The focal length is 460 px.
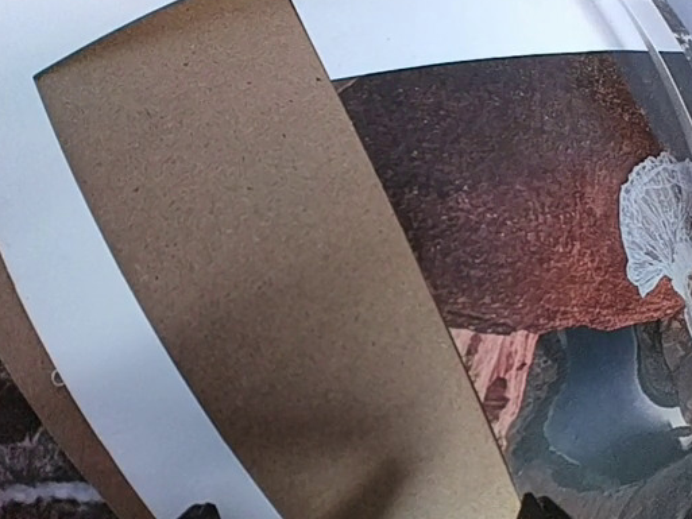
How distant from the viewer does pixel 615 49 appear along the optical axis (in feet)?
0.702

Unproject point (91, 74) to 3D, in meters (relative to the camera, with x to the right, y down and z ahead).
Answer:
(-0.073, -0.053, 0.112)

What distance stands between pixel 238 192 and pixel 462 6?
129 mm

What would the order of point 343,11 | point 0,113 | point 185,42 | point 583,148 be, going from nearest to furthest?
point 0,113 → point 185,42 → point 343,11 → point 583,148

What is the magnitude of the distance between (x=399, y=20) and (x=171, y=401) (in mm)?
147

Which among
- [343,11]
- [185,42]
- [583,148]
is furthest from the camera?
[583,148]

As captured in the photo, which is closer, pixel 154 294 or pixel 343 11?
pixel 154 294

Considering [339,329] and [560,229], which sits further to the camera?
[560,229]

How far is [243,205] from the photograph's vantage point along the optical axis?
0.118 meters

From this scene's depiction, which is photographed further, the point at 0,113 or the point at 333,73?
the point at 333,73

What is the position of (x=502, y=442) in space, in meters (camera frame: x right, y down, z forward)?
(0.048, 0.056, 0.128)

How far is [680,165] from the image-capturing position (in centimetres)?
20.8

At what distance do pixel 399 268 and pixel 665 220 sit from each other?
15.4 cm

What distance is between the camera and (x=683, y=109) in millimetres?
231

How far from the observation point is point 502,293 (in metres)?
0.141

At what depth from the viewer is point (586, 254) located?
16.0cm

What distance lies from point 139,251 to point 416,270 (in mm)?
75

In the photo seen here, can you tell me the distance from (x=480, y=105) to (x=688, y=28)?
385 mm

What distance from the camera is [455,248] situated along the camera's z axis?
13.8cm

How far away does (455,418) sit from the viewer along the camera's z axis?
12.4cm

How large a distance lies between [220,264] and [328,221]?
32mm

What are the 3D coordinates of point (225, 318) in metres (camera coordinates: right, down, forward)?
(-0.029, 0.014, 0.110)

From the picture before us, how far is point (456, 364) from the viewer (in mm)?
129
